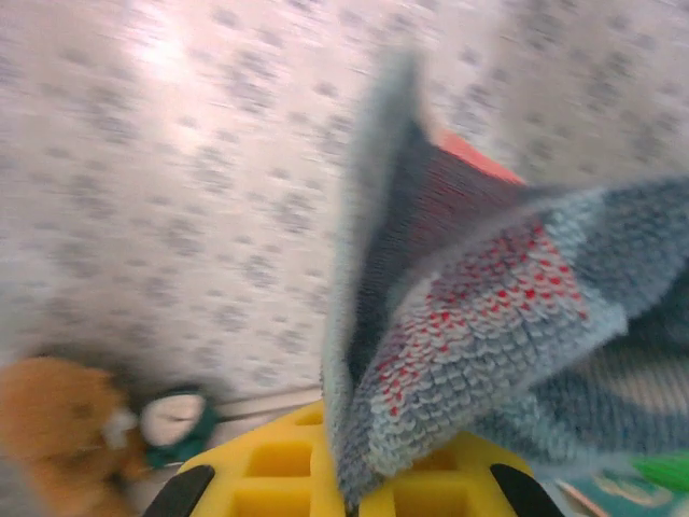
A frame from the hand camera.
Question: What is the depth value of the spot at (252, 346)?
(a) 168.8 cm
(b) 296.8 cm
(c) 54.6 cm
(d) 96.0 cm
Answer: c

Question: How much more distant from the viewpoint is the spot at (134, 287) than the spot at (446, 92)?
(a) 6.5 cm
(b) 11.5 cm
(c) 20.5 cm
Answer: b

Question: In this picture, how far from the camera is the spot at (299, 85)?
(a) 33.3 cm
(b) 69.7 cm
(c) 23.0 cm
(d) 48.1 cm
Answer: a

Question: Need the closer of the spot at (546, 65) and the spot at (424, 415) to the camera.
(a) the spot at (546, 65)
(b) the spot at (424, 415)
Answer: b

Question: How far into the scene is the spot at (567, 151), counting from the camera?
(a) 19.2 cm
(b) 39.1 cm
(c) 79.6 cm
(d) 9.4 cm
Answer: b

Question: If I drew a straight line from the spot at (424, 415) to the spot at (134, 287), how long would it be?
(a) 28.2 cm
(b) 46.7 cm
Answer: b

